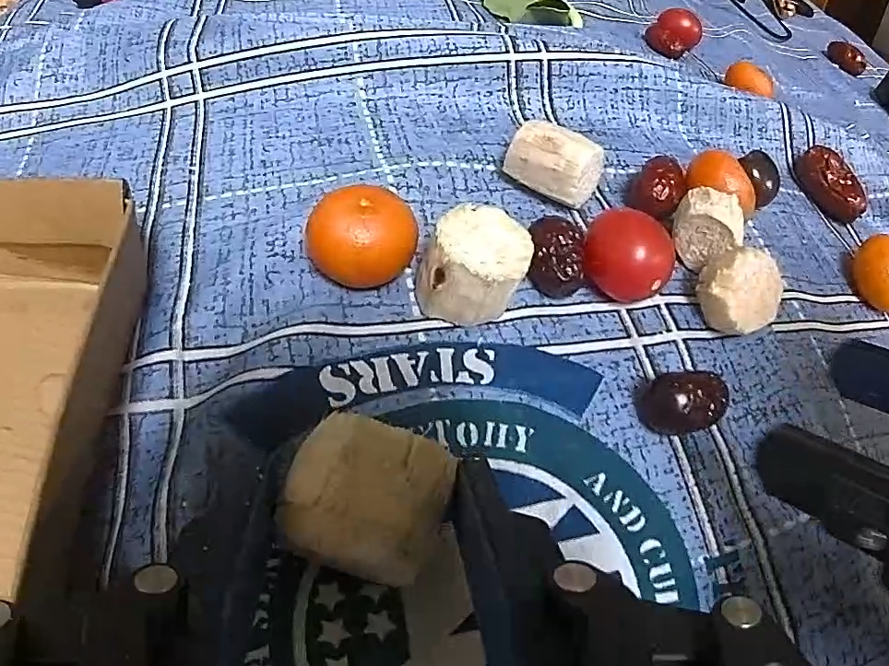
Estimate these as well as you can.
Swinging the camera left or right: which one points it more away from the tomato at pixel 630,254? Left
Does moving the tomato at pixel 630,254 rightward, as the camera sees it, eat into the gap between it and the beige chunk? No
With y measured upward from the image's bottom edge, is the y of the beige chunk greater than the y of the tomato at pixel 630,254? No
